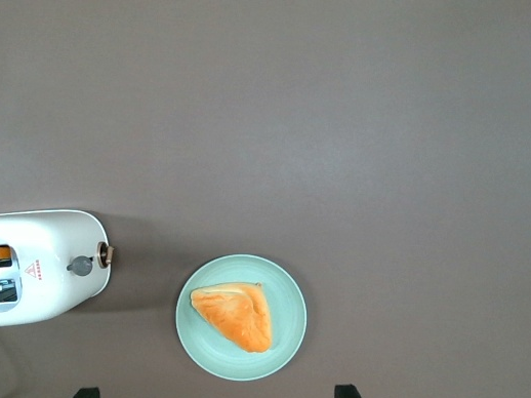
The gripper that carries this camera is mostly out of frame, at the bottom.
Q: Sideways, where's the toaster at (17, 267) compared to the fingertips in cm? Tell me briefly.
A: Should be 26 cm to the left.
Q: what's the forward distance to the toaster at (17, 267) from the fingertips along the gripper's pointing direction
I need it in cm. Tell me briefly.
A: Something like 30 cm.
